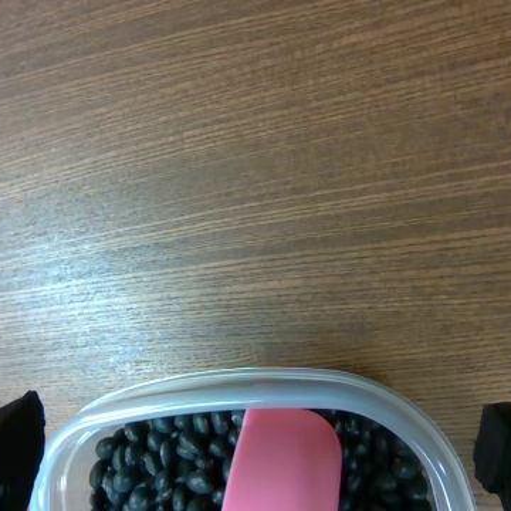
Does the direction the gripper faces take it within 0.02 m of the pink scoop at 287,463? no
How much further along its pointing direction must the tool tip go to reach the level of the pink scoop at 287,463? 0.034 m
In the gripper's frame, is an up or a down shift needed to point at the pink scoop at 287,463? down
